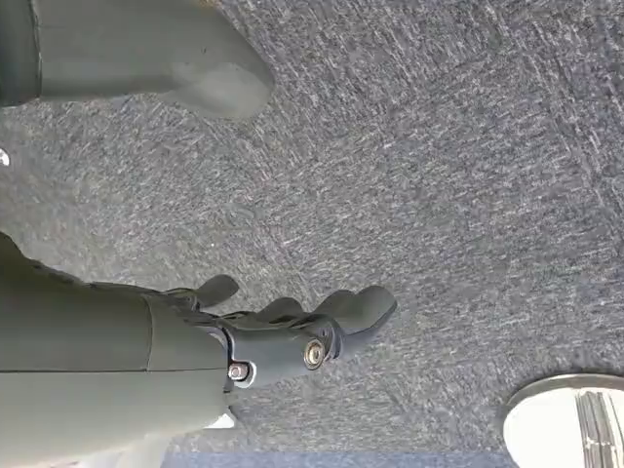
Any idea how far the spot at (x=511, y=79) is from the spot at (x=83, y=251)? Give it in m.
1.101 metres.
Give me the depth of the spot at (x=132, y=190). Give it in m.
0.943 metres.
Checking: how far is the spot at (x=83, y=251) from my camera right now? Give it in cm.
114.3 centimetres.
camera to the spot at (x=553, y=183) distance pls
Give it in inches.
24.3 inches.
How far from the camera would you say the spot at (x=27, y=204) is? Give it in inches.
44.9 inches.
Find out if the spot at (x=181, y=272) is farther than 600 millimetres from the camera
Yes.
